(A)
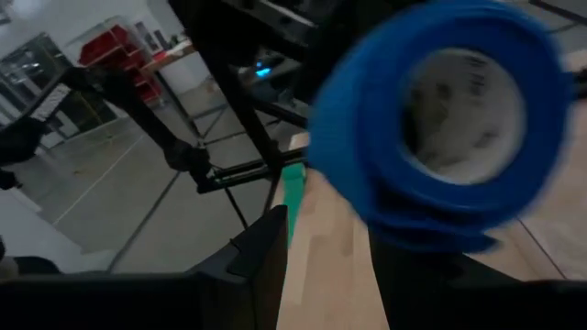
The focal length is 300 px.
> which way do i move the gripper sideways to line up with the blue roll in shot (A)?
Right.
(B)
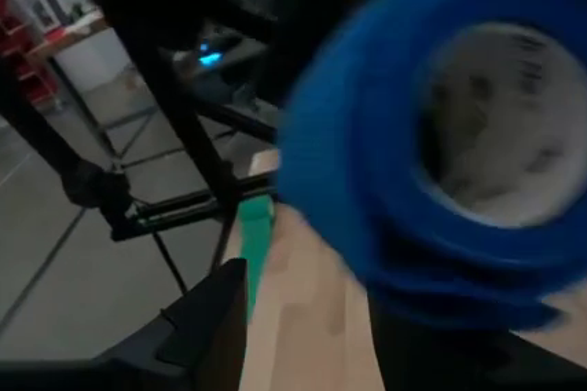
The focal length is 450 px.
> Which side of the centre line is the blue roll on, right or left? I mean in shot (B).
Right.
